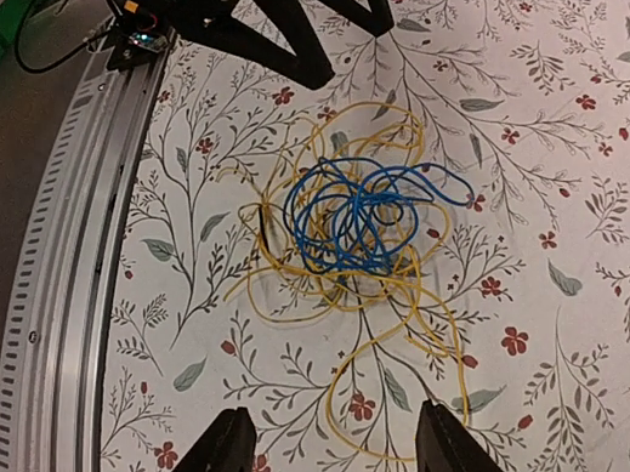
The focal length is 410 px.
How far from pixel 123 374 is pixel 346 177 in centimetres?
21.2

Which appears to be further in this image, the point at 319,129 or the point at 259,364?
the point at 319,129

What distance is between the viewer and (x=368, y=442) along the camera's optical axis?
0.213 m

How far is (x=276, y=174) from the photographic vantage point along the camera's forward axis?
11.82 inches

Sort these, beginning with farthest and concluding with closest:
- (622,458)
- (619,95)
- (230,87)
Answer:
(230,87) > (619,95) > (622,458)

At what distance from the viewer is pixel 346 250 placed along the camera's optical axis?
26.1 cm

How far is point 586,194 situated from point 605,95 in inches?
4.02

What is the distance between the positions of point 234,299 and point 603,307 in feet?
0.772

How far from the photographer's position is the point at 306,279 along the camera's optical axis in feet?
0.857

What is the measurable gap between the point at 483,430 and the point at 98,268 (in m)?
0.298

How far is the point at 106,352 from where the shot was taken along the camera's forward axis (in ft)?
0.898

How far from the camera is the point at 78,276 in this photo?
30.7 centimetres

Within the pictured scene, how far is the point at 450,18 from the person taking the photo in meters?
0.331

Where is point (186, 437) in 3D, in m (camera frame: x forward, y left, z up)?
(0.236, 0.082, -0.129)

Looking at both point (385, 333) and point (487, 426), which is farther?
point (385, 333)

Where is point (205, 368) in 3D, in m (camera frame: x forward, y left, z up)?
(0.252, 0.070, -0.085)

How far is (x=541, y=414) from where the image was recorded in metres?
0.195

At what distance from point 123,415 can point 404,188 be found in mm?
250

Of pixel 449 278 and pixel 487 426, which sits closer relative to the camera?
pixel 487 426

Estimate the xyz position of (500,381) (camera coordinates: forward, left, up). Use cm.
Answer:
(20.9, -10.4, -8.4)

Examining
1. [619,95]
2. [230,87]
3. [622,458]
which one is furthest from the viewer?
[230,87]

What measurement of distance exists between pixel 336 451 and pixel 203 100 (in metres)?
0.304

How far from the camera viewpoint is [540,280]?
8.87 inches
